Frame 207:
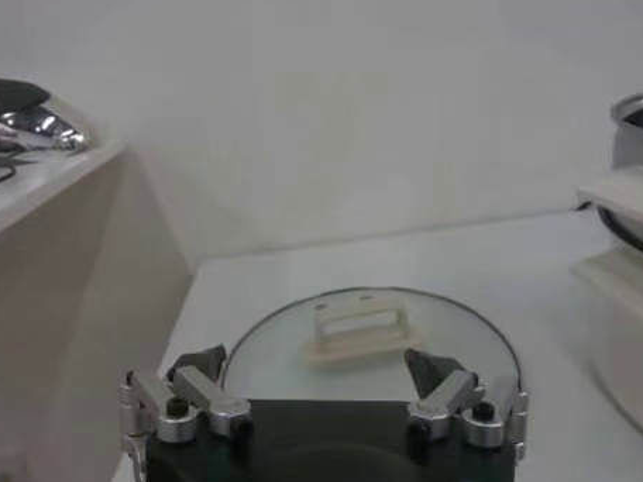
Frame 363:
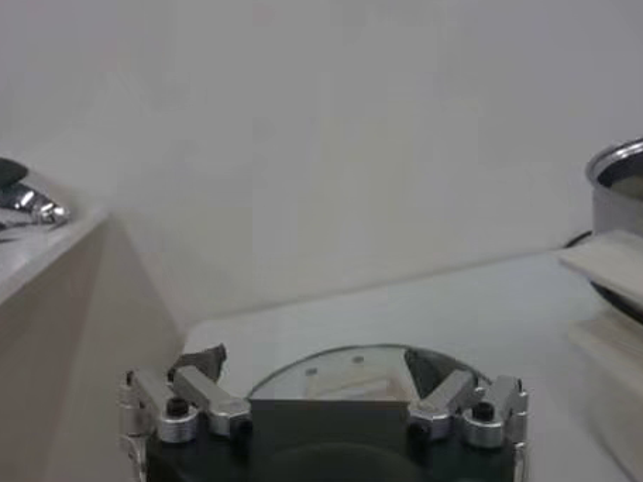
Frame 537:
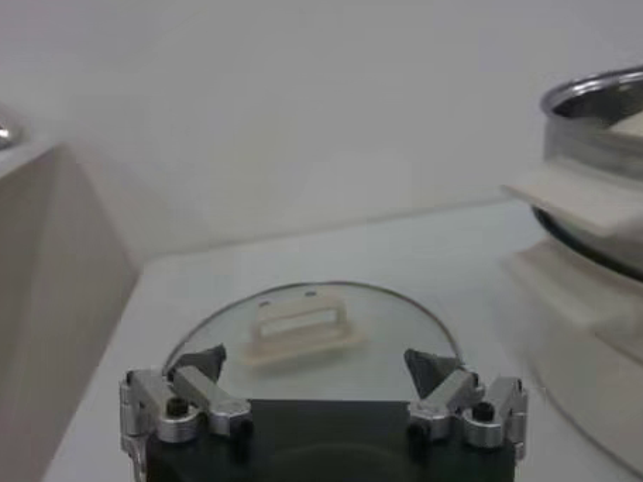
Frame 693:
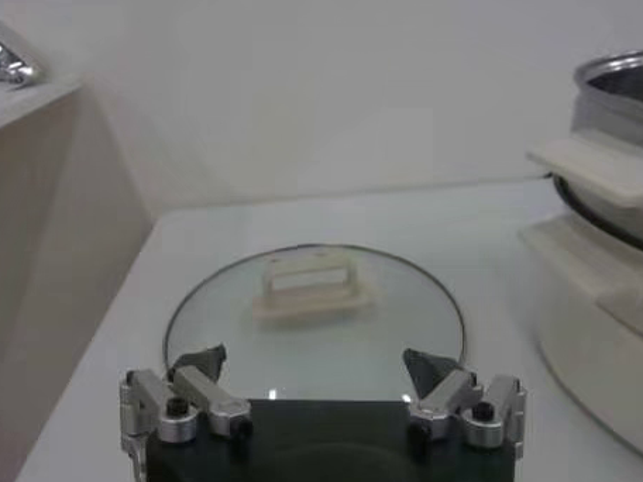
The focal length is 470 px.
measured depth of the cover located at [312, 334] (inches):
17
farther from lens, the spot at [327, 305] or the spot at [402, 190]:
spot at [402, 190]
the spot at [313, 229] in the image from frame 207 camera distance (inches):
28
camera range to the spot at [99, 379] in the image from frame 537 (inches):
18
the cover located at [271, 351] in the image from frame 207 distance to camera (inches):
19
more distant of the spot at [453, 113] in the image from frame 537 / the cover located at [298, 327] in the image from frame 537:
spot at [453, 113] in the image from frame 537
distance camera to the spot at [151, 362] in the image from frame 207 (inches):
32
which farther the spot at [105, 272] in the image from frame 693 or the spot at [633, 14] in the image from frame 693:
spot at [105, 272] in the image from frame 693
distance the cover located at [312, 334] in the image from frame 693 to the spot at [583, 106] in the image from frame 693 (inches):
11
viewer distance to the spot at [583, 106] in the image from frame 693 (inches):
12
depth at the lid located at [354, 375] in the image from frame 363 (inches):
17
